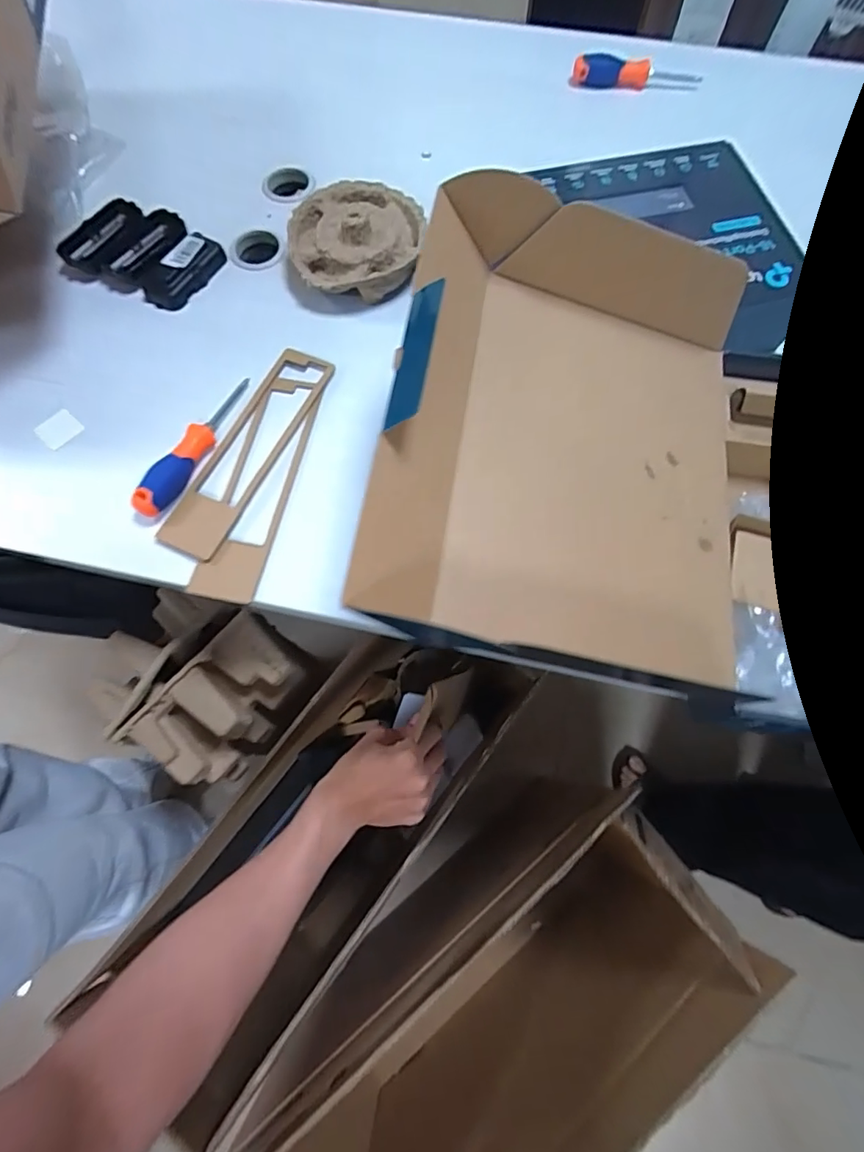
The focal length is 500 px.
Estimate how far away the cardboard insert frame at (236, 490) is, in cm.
52.2
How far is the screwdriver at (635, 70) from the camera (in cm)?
72.8
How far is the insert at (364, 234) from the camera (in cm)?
60.3
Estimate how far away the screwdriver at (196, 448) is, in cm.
51.1
